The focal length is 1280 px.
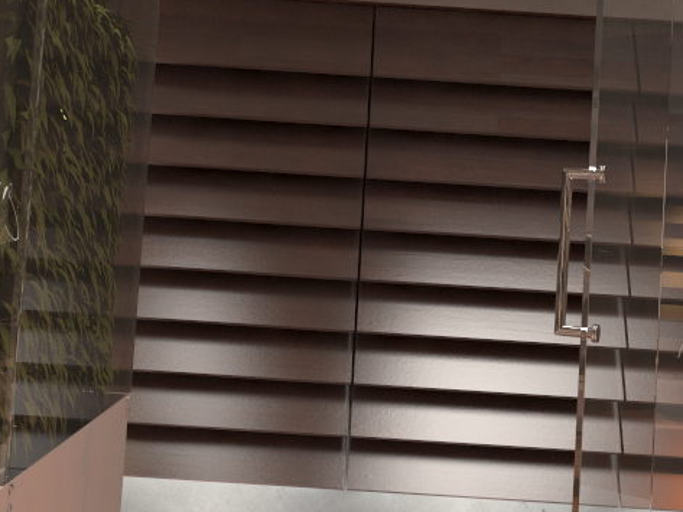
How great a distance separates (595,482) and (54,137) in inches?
59.2

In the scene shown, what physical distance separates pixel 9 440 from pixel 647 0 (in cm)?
203

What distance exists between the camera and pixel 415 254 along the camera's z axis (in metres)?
4.76

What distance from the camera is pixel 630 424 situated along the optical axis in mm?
3396

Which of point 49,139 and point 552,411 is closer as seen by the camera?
point 49,139

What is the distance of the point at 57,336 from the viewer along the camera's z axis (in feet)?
8.62

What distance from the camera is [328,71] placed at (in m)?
4.70

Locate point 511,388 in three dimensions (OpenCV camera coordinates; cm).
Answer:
(62, 48, 472)

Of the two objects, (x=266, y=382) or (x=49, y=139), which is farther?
(x=266, y=382)

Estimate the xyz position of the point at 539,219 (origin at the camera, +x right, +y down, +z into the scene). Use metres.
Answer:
(0.73, -0.14, 4.75)

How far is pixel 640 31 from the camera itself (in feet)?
10.8

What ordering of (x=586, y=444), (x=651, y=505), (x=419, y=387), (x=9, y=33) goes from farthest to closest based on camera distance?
(x=419, y=387) → (x=651, y=505) → (x=586, y=444) → (x=9, y=33)

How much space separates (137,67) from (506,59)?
5.90 feet

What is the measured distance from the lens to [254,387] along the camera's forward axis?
4785mm

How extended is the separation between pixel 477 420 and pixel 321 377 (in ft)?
1.95

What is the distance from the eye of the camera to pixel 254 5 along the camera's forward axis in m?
4.84

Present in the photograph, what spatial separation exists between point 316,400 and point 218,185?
0.87m

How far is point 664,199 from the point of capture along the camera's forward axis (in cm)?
370

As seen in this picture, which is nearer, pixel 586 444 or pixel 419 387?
pixel 586 444

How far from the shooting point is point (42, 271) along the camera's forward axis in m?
2.44

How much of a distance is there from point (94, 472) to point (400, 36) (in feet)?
7.34

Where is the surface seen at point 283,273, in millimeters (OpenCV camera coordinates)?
(-211, 61, 4702)

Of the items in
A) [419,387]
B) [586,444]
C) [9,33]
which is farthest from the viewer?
[419,387]
